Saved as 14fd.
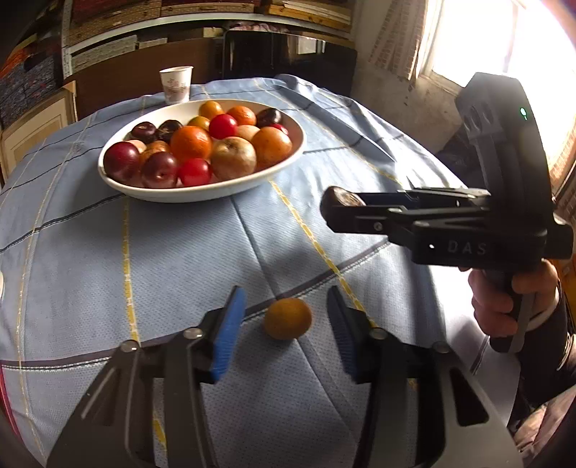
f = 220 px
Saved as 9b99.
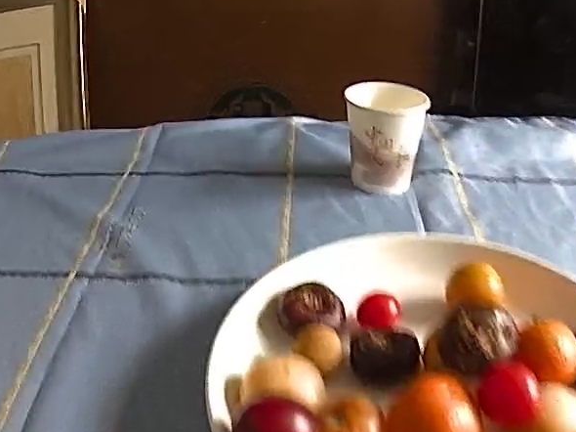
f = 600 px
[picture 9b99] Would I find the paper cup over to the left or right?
right
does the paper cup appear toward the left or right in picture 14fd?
left
